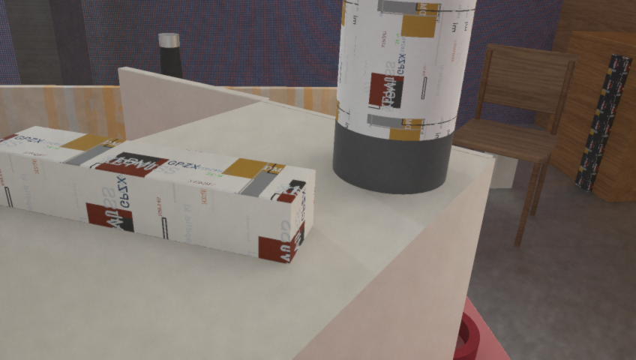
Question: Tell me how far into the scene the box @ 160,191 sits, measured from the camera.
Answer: Depth: 26.5 cm.

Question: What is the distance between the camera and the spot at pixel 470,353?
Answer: 55.3 cm from the camera.

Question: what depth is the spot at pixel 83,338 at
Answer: It's roughly 20.5 cm from the lens.

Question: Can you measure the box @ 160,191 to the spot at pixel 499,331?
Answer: approx 179.2 cm

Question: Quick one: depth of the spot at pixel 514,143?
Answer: 229.7 cm, roughly.

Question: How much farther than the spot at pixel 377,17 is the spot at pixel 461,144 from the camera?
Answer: Depth difference is 200.6 cm.

